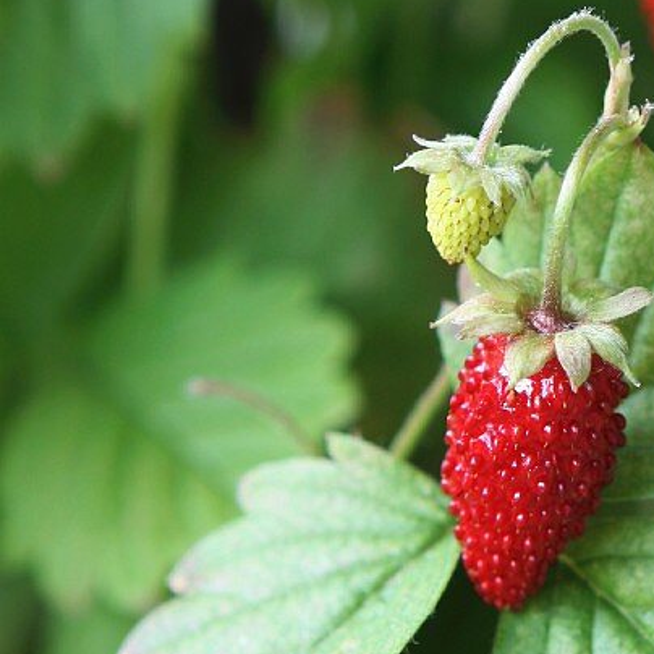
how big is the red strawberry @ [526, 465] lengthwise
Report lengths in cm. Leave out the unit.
1.6
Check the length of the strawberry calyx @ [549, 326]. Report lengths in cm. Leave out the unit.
1.2
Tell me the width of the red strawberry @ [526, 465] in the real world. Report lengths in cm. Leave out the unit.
1.0
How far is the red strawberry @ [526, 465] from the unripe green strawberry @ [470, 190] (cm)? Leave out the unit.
1.9
